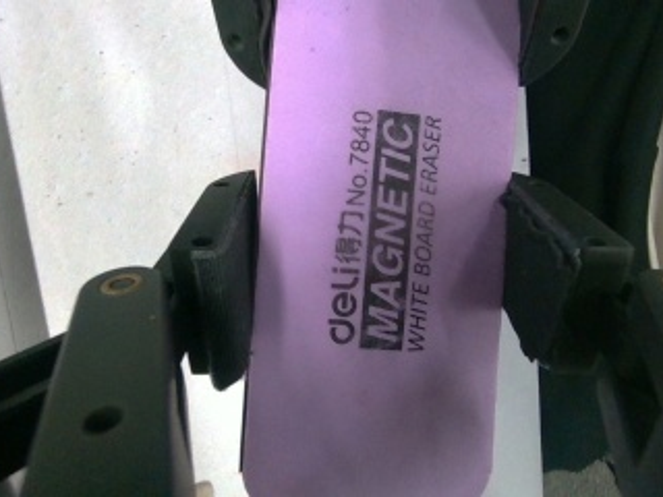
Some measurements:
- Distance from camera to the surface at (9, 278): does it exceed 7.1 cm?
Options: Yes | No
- Yes
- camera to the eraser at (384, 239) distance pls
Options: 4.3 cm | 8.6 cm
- 8.6 cm
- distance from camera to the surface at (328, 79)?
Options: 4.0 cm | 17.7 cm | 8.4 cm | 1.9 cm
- 8.4 cm
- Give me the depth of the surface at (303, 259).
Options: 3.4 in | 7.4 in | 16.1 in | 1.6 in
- 3.4 in
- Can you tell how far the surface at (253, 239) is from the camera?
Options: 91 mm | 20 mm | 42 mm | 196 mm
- 91 mm
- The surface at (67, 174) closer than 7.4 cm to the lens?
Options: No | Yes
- No
